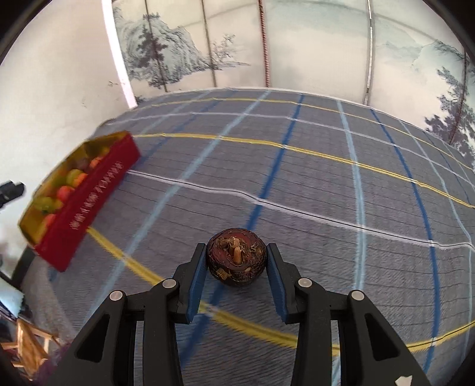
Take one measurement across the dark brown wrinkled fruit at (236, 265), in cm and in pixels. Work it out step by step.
Real span ≈ 3.6 cm
Opposite edges: (236, 228), (236, 286)
Span in the image = 286 − 228 = 58 px
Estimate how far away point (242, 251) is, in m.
0.101
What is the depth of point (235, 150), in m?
0.247
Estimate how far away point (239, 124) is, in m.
0.307
